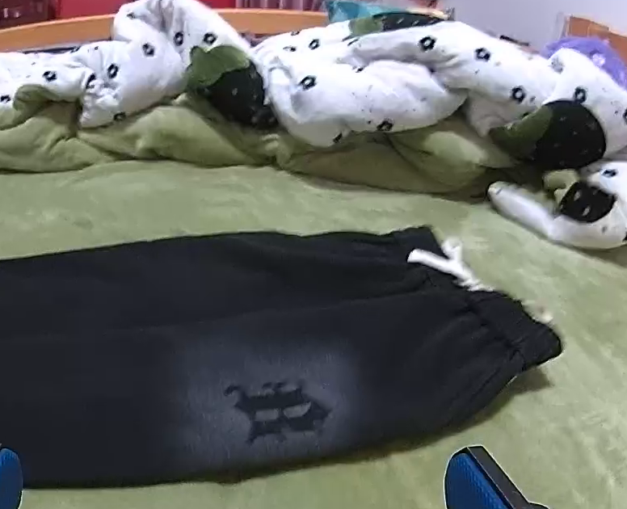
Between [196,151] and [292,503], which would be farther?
[196,151]

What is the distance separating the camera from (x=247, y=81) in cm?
80.4

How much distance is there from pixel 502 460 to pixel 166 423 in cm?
25.9

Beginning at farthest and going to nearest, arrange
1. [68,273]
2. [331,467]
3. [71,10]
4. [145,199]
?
1. [71,10]
2. [145,199]
3. [68,273]
4. [331,467]

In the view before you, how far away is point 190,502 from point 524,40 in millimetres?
1892

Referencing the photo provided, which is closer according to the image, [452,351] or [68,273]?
[452,351]

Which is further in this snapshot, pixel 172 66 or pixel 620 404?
pixel 172 66

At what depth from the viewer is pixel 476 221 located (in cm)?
75.3

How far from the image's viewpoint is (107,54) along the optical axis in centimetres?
77.2

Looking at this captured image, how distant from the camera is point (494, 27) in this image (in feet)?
5.926

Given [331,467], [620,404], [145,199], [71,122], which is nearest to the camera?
[331,467]

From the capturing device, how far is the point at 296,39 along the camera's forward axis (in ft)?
2.987

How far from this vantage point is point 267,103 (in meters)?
0.814

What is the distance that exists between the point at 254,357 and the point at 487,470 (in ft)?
1.003

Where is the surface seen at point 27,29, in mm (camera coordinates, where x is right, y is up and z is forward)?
(-630, 545, 933)

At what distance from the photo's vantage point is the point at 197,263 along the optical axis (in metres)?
0.533

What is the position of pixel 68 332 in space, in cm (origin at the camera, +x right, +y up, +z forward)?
(-22.6, -7.0, 41.9)

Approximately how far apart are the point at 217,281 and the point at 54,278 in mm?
182

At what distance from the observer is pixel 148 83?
31.08 inches

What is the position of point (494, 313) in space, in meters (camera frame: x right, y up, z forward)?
(0.174, -0.052, 0.455)

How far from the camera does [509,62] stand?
708mm

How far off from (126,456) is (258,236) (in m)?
0.327

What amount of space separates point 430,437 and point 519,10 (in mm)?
1823
